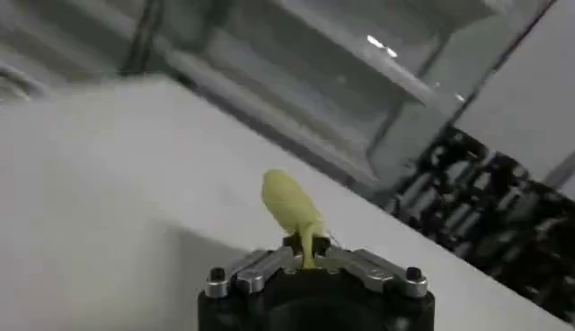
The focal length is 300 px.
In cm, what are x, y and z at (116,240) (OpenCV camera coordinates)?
(-13.9, 5.8, 23.8)

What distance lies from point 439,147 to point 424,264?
35.02 inches

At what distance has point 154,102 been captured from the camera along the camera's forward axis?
0.488 metres

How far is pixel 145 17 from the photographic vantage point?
35.05 inches

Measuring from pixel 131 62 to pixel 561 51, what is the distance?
6.322 ft

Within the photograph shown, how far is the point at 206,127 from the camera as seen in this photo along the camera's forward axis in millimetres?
521

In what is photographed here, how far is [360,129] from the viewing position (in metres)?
1.429

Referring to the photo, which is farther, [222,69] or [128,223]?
[222,69]

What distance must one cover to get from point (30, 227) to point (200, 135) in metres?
0.294

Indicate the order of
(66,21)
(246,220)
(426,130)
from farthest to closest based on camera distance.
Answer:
(66,21)
(426,130)
(246,220)

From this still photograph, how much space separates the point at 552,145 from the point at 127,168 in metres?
2.102

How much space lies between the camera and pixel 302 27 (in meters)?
1.293

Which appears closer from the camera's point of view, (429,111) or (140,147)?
(140,147)

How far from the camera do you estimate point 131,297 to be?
20.8 cm

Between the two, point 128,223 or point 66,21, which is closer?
point 128,223

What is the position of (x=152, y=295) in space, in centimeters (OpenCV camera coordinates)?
(-10.1, 9.3, 21.8)

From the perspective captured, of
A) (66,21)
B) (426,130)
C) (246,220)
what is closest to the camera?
(246,220)

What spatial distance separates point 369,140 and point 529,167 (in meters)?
1.030

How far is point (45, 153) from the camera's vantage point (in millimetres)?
271

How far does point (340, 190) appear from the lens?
63.5 cm

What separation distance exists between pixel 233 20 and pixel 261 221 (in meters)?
1.180

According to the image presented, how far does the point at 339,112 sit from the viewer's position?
55.49 inches

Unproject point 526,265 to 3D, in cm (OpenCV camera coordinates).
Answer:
(108.7, 43.9, 133.9)
